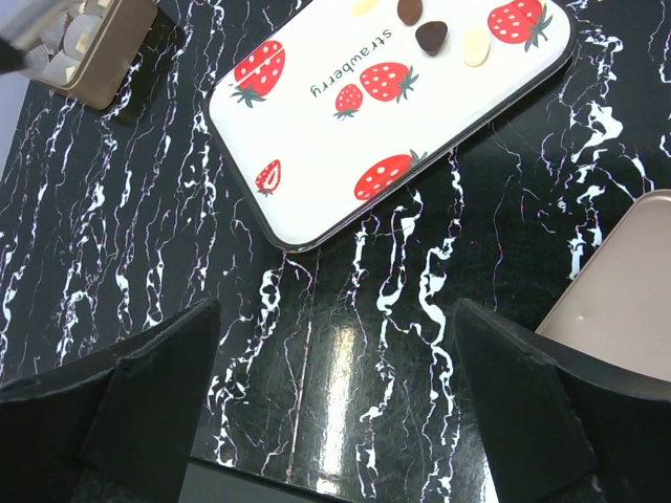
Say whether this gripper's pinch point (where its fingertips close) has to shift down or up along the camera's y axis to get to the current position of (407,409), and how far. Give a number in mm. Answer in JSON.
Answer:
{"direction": "down", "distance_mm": 116}

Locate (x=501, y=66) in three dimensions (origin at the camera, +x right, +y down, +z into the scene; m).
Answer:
(0.155, -0.182, 0.390)

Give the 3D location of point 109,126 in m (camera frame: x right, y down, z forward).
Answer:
(-0.335, -0.189, 0.592)

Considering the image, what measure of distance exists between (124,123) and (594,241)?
60.1 cm

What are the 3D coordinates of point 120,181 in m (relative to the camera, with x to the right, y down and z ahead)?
(-0.301, -0.102, 0.559)

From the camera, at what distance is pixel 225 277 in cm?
46.1

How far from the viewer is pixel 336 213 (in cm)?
42.0

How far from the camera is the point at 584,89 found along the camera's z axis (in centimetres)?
36.3

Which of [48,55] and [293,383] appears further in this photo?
[48,55]

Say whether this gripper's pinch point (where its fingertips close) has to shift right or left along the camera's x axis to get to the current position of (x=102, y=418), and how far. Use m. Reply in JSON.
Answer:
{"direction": "left", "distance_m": 0.043}

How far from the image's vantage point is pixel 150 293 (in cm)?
49.7

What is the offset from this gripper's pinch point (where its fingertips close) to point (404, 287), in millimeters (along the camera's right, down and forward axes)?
(62, 10, 235)

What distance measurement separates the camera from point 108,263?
0.534 m

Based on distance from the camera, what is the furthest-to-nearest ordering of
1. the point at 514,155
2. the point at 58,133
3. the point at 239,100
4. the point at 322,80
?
the point at 58,133 > the point at 239,100 > the point at 322,80 > the point at 514,155

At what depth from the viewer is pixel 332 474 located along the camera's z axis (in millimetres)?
372

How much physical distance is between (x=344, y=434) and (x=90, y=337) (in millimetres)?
356

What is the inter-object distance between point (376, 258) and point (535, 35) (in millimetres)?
259

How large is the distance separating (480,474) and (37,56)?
0.834m

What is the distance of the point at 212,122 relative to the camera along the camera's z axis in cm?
49.9

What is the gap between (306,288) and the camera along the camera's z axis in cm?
42.1

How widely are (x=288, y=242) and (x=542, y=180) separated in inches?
9.65

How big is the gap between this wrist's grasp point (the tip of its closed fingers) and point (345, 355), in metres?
0.254

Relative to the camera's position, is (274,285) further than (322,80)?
No

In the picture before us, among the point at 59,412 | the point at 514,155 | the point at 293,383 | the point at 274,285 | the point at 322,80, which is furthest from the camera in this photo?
the point at 322,80

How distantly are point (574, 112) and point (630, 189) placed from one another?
84 mm

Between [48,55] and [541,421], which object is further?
[48,55]

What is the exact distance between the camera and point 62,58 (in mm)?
627
